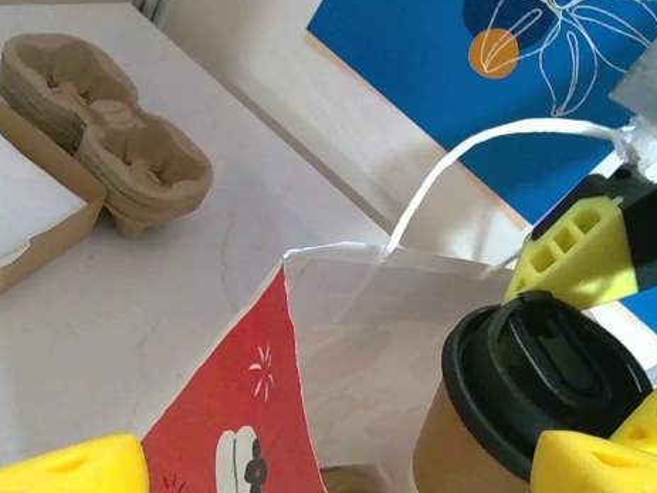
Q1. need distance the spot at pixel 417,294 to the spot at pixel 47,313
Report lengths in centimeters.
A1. Approximately 30.0 centimeters

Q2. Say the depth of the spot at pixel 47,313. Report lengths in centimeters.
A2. Approximately 42.9 centimeters

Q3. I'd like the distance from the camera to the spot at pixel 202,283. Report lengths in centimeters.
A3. Approximately 53.6 centimeters

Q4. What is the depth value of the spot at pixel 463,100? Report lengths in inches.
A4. Approximately 28.8 inches

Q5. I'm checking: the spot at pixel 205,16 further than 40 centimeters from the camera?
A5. Yes

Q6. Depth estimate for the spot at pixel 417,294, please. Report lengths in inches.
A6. Approximately 11.3 inches

